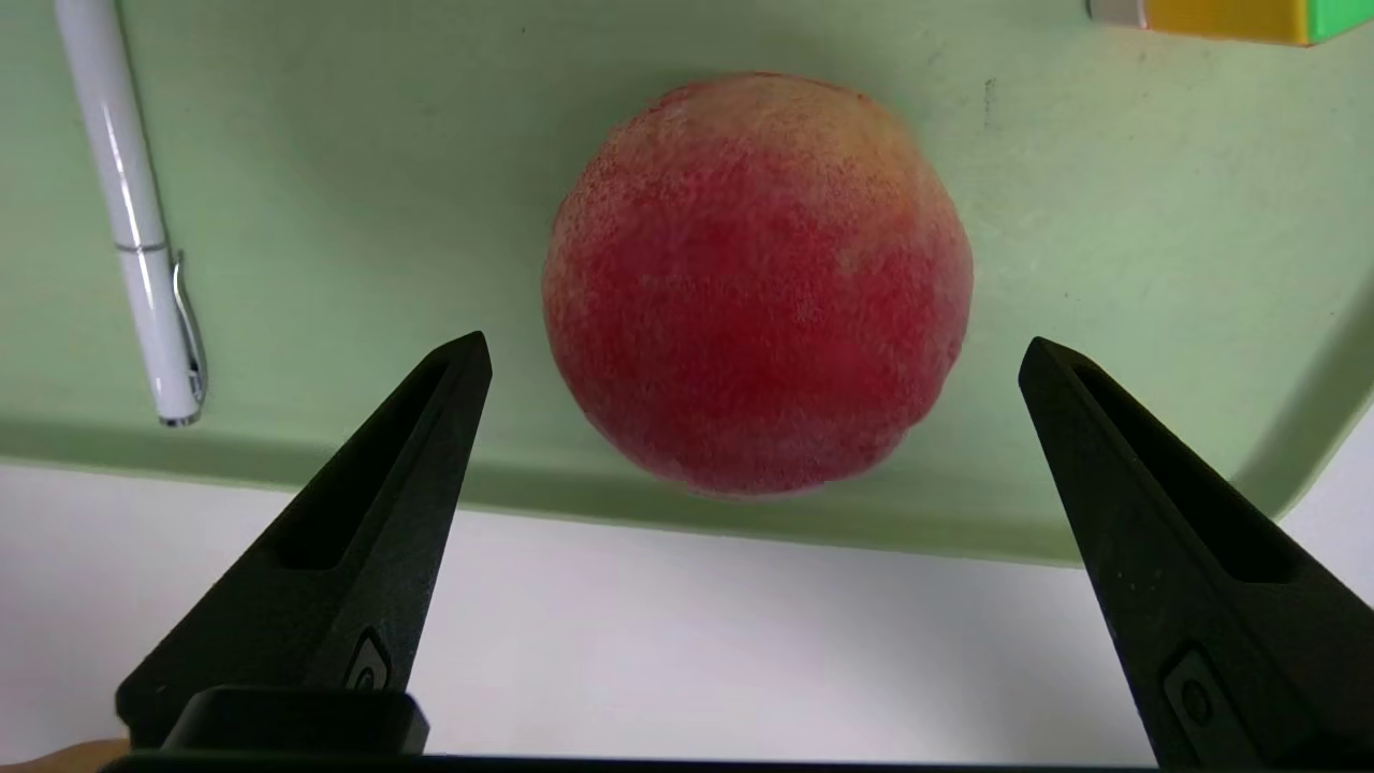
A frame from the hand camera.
* **depth at the fruit (meters):** 0.091
* **the fruit width across (meters):** 0.065
